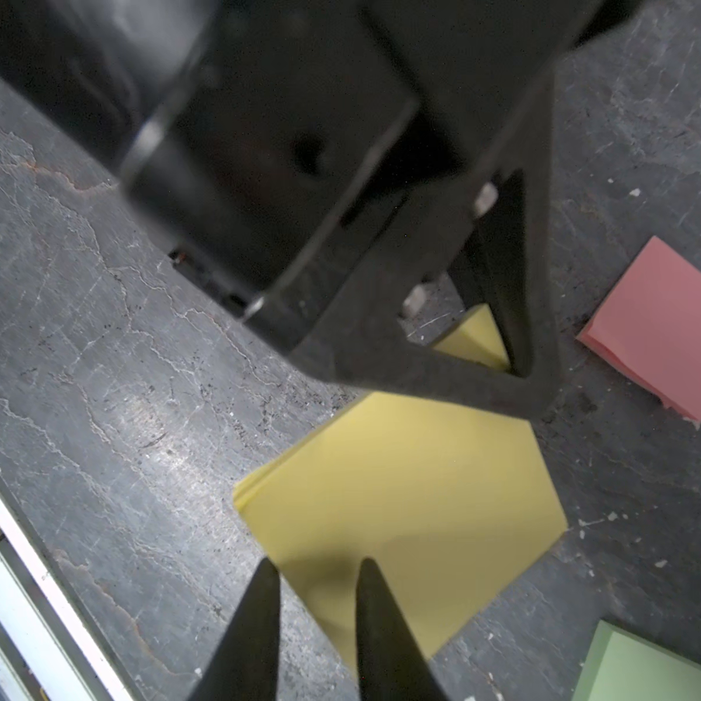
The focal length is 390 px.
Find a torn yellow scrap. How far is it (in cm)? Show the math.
Location: (416, 485)
Opposite edges: (297, 594), (532, 432)
Span in the image = sqrt((532 - 297)**2 + (594 - 432)**2) = 285 px
Actual span ~ 7.6 cm
Distance from the camera = focal length * actual span / span in the image = 390 * 7.6 / 285 = 10.4 cm
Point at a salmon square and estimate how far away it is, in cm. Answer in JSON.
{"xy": [669, 327], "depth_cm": 23.5}
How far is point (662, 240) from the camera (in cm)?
24.3
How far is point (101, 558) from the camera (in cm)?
23.6
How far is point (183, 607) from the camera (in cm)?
23.3
